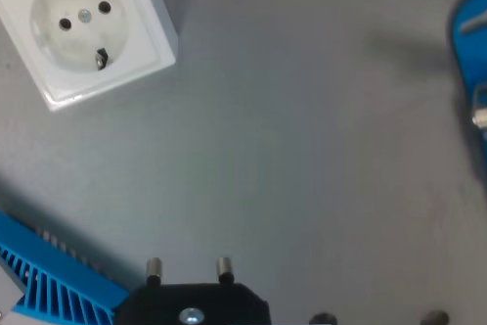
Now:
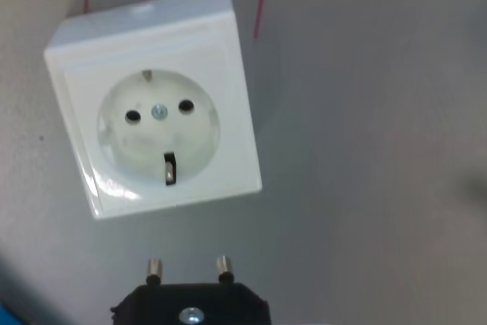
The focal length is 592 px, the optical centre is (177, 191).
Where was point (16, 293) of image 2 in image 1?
[18, 204]
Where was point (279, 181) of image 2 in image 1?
[209, 68]
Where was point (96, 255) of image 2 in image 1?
[75, 161]
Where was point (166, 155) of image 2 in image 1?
[98, 51]
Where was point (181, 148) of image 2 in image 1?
[108, 43]
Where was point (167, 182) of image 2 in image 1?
[99, 68]
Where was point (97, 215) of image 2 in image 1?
[52, 105]
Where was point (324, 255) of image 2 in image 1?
[263, 127]
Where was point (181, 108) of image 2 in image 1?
[101, 9]
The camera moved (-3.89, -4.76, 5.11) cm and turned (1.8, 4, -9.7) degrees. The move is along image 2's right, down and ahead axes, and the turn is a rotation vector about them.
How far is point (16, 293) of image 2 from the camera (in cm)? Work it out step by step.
Match in image 1: (18, 204)
Lens distortion: small
Without the rotation = (18, 204) rotated by (-1.8, -4, 9.7) degrees = (-29, 192)
Shift in y = 192 - 293 = -101 px
Pixels from centre = 192 - 191 = 1 px
Depth = (focal length * move down - pixels from centre * move ahead) / shift = (592 * (-4.76) - 1 * 5.11) / (-101) = (-2817.92 - 5.11) / (-101) = -2823.03 / (-101) = 28.0 cm
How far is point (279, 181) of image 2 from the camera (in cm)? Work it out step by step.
Match in image 1: (209, 68)
Lens distortion: small
Without the rotation = (209, 68) rotated by (-1.8, -4, 9.7) degrees = (186, 91)
Shift in x = 186 - 279 = -93 px
Pixels from centre = 186 - 177 = 9 px
Depth = (focal length * move right - pixels from centre * move ahead) / shift = (592 * (-3.89) - 9 * 5.11) / (-93) = (-2302.88 - 45.99) / (-93) = -2348.87 / (-93) = 25.3 cm
